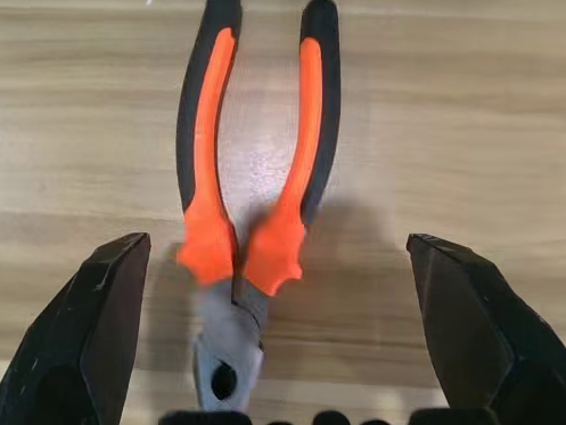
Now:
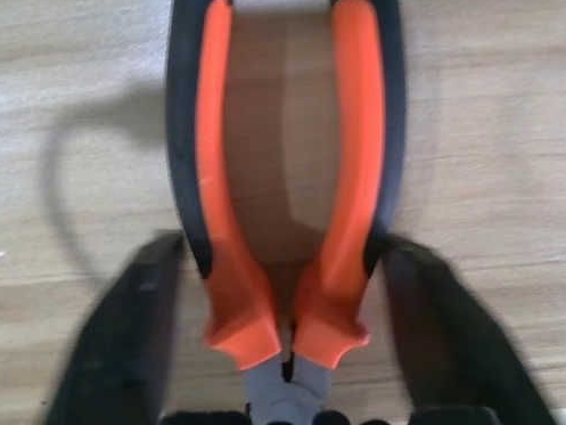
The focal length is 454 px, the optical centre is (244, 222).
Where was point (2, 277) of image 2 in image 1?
[34, 207]
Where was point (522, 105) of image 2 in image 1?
[423, 131]
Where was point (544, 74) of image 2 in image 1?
[438, 112]
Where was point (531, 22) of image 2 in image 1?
[428, 79]
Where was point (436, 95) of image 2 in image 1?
[365, 116]
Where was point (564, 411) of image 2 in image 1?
hidden
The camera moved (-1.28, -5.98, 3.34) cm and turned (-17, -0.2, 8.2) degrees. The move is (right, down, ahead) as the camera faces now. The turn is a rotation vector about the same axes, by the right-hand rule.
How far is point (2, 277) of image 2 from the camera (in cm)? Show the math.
Match in image 1: (34, 207)
Lens distortion: small
Corrected for the turn = (34, 207) rotated by (17, 0.2, -8.2) degrees = (16, 100)
Shift in y = 100 - 277 = -177 px
Pixels from centre = 100 - 222 = -122 px
Depth = (focal length * move down - pixels from centre * move ahead) / shift = (454 * (-5.98) - (-122) * 3.34) / (-177) = (-2714.92 - (-407.48)) / (-177) = -2307.44 / (-177) = 13.0 cm
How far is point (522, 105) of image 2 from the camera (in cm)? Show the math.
Match in image 1: (423, 131)
Lens distortion: small
Corrected for the turn = (423, 131) rotated by (17, 0.2, -8.2) degrees = (420, -52)
Shift in y = -52 - 105 = -157 px
Pixels from centre = -52 - 222 = -274 px
Depth = (focal length * move down - pixels from centre * move ahead) / shift = (454 * (-5.98) - (-274) * 3.34) / (-157) = (-2714.92 - (-915.16)) / (-157) = -1799.76 / (-157) = 11.5 cm
